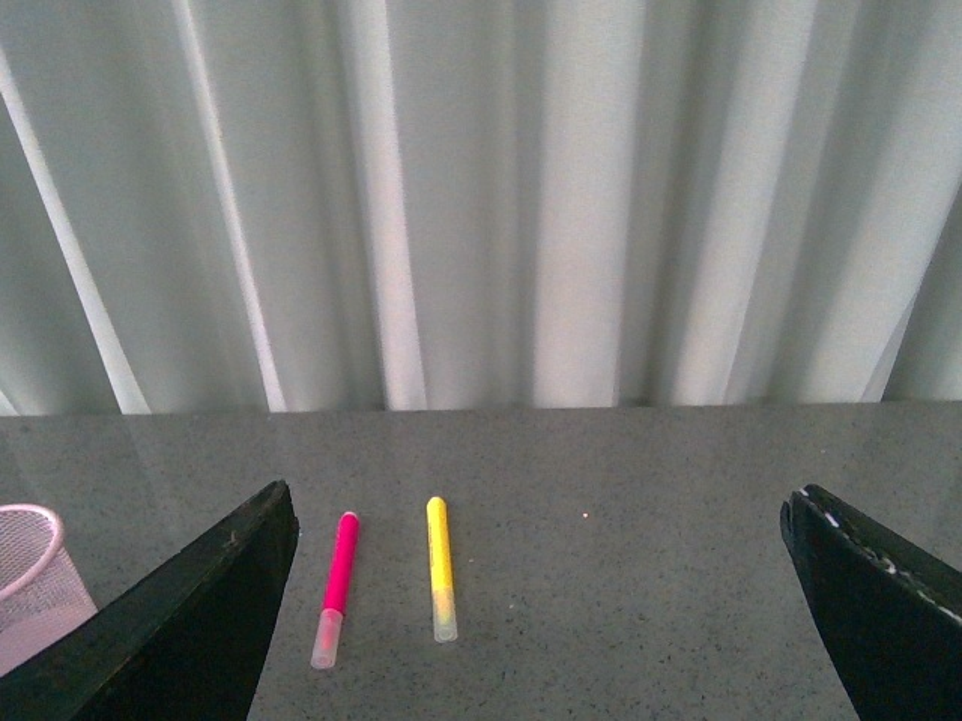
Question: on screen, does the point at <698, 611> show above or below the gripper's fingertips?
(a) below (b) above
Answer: a

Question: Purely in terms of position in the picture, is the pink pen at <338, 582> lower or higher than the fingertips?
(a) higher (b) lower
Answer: b

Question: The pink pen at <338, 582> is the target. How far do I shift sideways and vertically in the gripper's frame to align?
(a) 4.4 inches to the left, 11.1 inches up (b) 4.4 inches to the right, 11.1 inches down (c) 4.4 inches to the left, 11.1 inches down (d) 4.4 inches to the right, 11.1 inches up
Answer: c

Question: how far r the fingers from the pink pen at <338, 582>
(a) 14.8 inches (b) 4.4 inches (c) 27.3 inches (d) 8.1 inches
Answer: a

